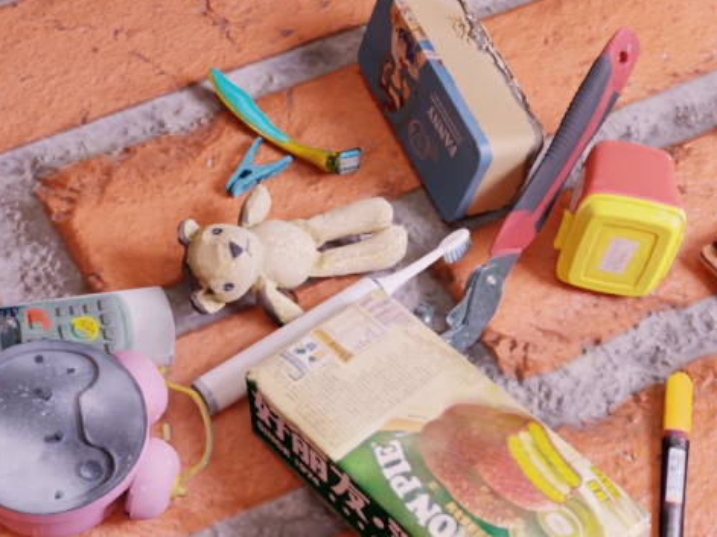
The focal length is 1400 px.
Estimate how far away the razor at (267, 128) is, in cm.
101.9
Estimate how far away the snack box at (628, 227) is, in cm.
97.5
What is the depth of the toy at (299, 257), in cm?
93.9
